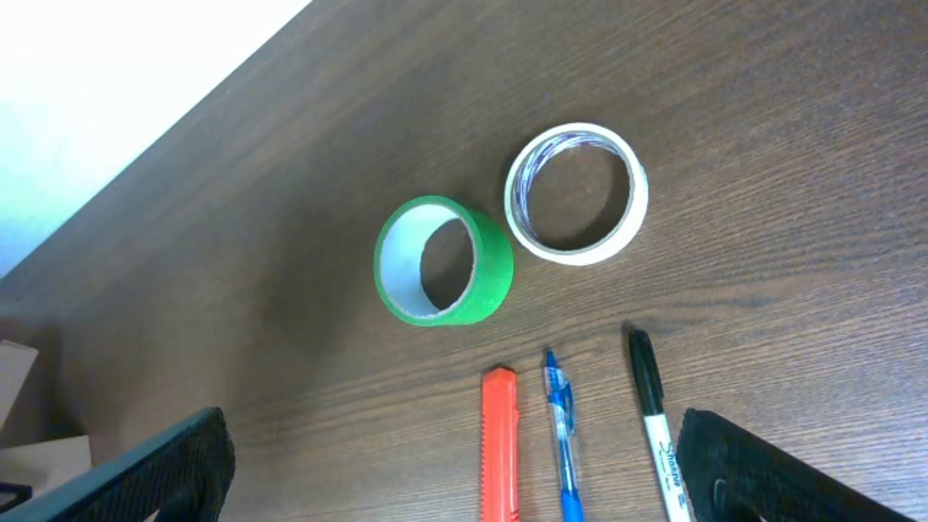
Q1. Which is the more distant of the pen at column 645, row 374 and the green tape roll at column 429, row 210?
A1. green tape roll

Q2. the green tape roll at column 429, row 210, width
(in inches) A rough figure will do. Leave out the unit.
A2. 4

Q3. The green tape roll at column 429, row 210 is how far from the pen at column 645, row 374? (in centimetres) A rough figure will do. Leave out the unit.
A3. 18

